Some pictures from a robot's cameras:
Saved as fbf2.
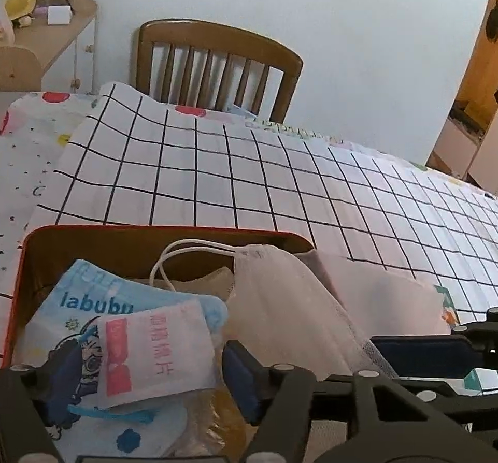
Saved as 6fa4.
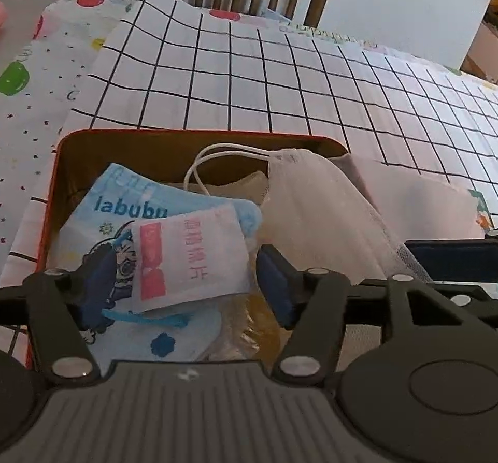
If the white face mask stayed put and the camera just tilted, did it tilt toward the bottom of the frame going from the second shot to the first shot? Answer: No.
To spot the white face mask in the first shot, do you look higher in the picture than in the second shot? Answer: No.
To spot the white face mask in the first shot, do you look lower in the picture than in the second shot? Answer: Yes.
